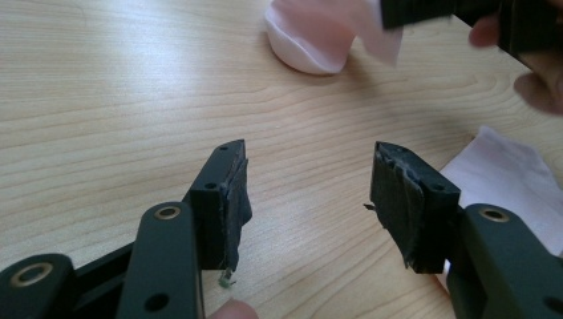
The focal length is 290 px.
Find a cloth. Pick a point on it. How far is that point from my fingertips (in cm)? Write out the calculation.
Where the fingertips would meet: at (306, 178), depth ≈ 11.4 cm
Cloth: at (314, 27), depth ≈ 21.7 cm
Ahead = object depth − fingertip depth = 21.7 − 11.4 = 10.3 cm
Right of the fingertips ≈ 1.5 cm
Down from the fingertips ≈ -10.7 cm
Total distance = √(ahead² + right² + down²) = √(10.3² + 1.5² + (-10.7)²) = 14.9 cm
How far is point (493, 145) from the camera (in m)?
0.238
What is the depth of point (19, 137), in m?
0.114
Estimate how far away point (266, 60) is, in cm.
21.1
